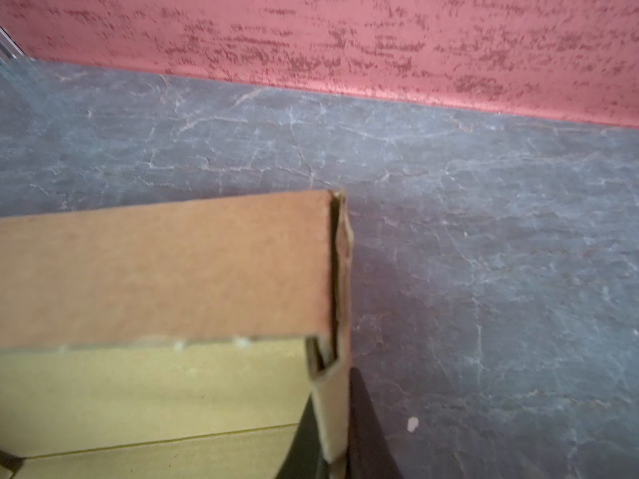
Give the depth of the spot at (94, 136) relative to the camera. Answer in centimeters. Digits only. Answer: 31.9
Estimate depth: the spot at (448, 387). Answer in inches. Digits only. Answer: 6.2
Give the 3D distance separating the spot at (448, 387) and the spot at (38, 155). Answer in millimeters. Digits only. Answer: 445
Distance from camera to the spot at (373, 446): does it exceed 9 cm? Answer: No
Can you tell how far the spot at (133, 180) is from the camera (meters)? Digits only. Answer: 0.275
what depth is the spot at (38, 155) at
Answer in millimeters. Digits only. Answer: 310
